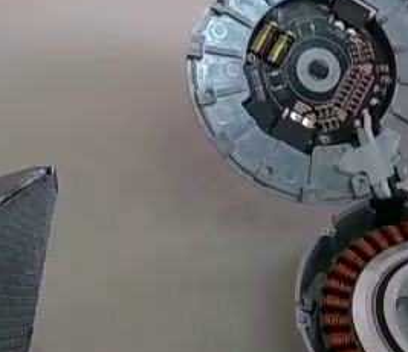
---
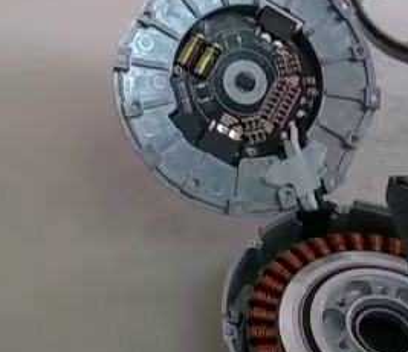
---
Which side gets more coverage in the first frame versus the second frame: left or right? left
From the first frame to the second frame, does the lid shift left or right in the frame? left
